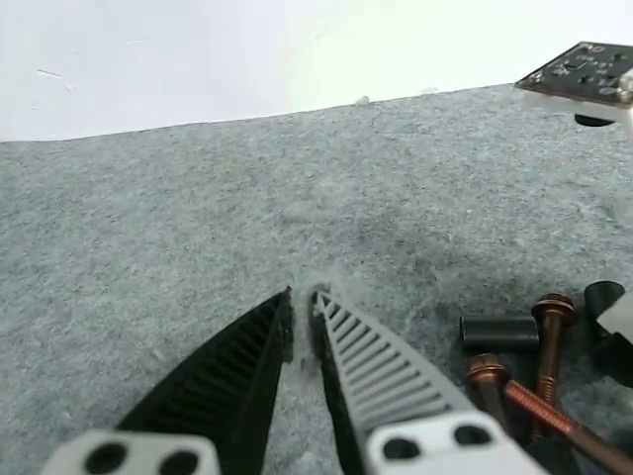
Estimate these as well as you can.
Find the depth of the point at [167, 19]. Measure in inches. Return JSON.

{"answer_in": 16}

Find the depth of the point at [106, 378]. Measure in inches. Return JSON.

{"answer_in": 10}

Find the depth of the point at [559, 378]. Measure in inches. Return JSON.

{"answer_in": 8}

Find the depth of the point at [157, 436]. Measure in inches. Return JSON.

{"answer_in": 3}

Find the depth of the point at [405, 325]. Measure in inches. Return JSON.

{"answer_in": 10}

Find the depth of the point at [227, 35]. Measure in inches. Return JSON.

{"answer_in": 16}

